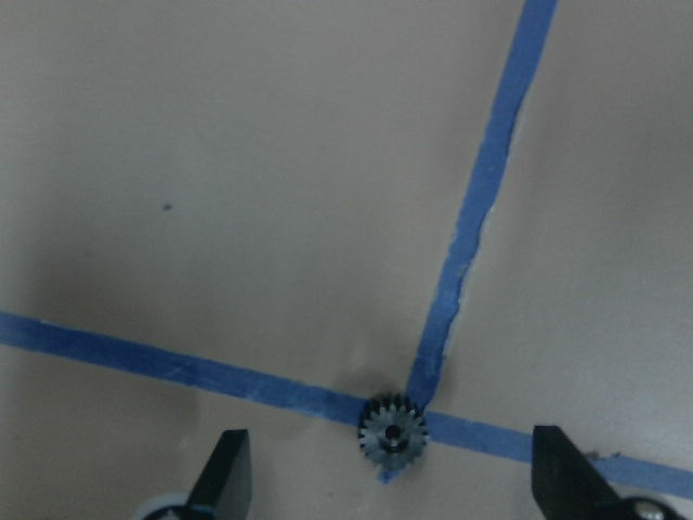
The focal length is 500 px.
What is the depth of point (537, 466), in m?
0.143
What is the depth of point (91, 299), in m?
0.156
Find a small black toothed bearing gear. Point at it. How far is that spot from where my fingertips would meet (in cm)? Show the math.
Where the fingertips would meet: pixel (388, 442), depth ≈ 16.0 cm
Small black toothed bearing gear: pixel (393, 436), depth ≈ 16.2 cm
Forward = object depth − fingertip depth = 16.2 − 16.0 = 0.2 cm
Right of the fingertips ≈ 0.2 cm
Down from the fingertips ≈ -0.1 cm
Straight-line distance = √(forward² + right² + down²) = √(0.2² + 0.2² + (-0.1)²) = 0.3 cm
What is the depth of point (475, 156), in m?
0.157
